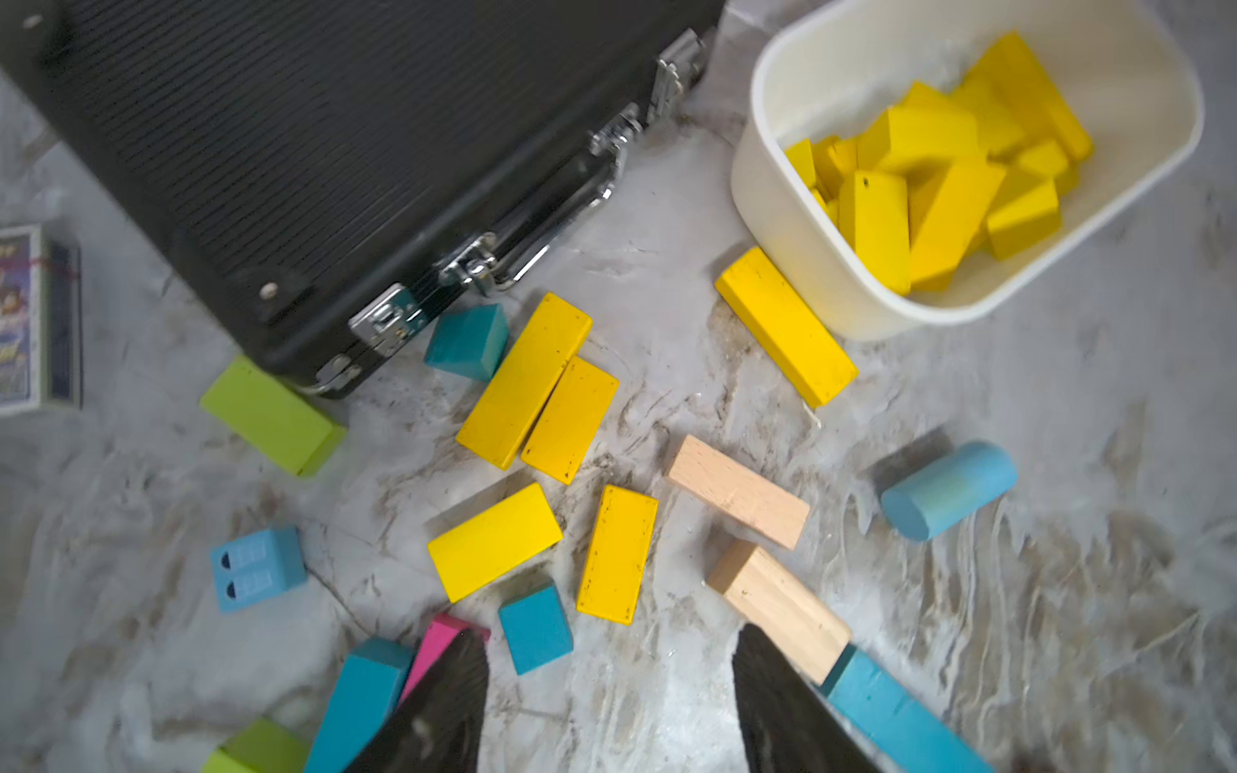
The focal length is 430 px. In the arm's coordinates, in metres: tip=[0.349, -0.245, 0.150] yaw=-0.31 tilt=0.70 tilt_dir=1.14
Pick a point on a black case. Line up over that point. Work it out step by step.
Black case: at (334, 134)
Going straight down, the gripper lands at: (587, 569)
Gap right in the image ≈ -0.114 m
Gap up in the image ≈ 0.180 m
Image right, in the arm's axes = (cos(yaw), sin(yaw)) = (cos(-0.31), sin(-0.31)) = (0.952, -0.305)
Image up, in the arm's axes = (-sin(yaw), cos(yaw)) = (0.305, 0.952)
Move = gap right × image right + gap up × image up = -0.114 × (0.952, -0.305) + 0.180 × (0.305, 0.952) = (-0.054, 0.206) m
Target = tip + move = (0.349, -0.245) + (-0.054, 0.206) = (0.295, -0.039) m
Length of the move = √((-0.054)² + 0.206²) = 0.213 m
Lined up already (within 0.02 m)? 0.213 ≥ 0.02, so no
